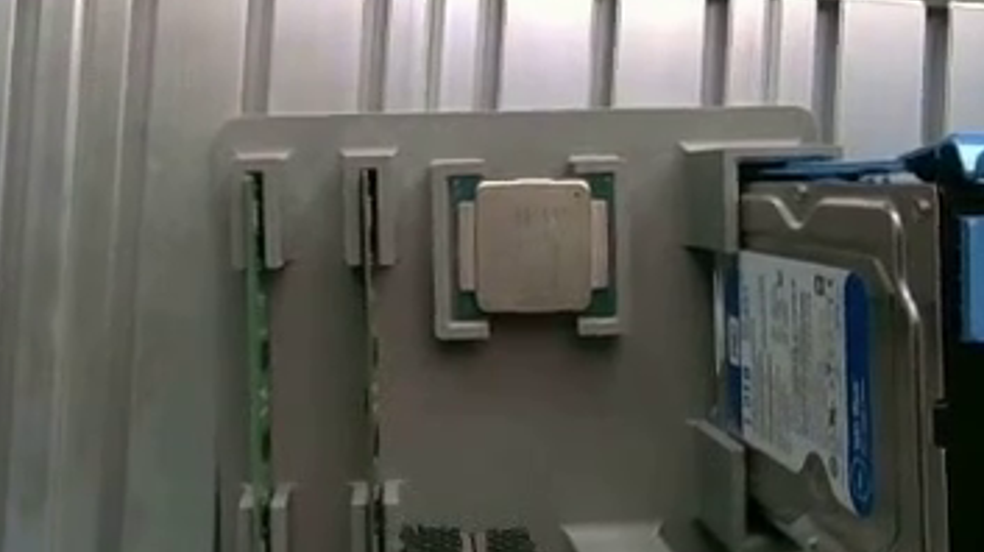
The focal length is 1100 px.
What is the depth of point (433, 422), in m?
0.369
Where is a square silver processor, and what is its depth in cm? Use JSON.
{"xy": [533, 249], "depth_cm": 35.9}
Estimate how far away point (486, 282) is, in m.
0.359
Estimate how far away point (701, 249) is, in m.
0.364
